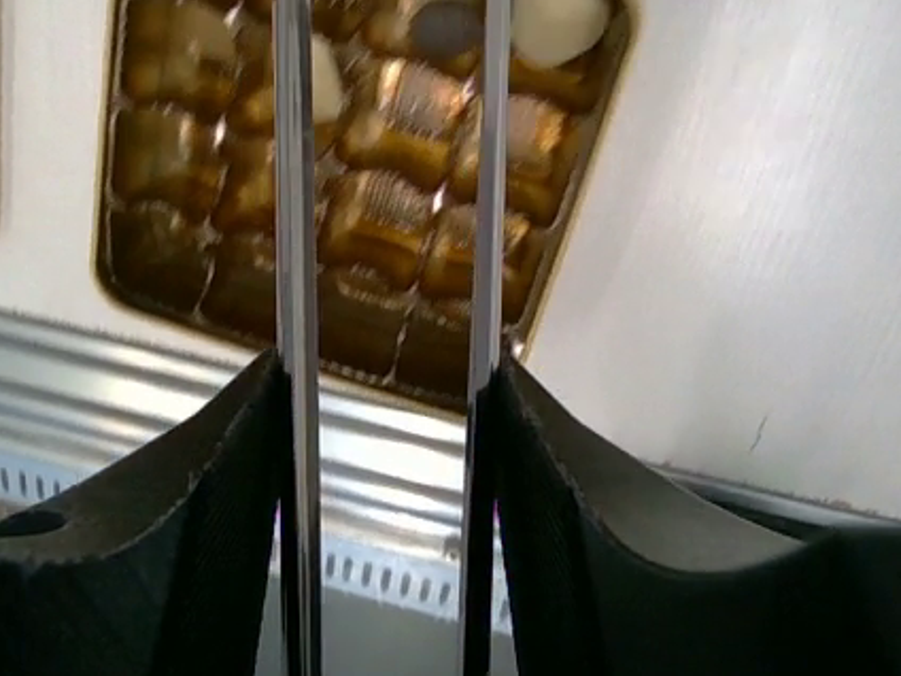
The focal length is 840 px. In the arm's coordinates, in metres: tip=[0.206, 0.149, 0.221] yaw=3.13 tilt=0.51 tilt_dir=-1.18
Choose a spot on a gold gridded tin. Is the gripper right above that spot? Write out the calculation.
Gold gridded tin: at (183, 198)
Going straight down, the gripper lands at: (498, 123)
Error right in the picture ≈ -0.125 m
Error up in the picture ≈ -0.034 m
Picture right, in the arm's axes = (cos(yaw), sin(yaw)) = (cos(3.13), sin(3.13)) = (-1.000, 0.012)
Picture up, in the arm's axes = (-sin(yaw), cos(yaw)) = (-0.012, -1.000)
Move = error right · picture right + error up · picture up = -0.125 · (-1.000, 0.012) + (-0.034) · (-0.012, -1.000) = (0.125, 0.033) m
Goal = tip + move = (0.206, 0.149) + (0.125, 0.033) = (0.331, 0.182) m
Distance to move = √(0.125² + 0.033²) = 0.129 m
Lined up (within 0.02 m)? 0.129 ≥ 0.02, so no
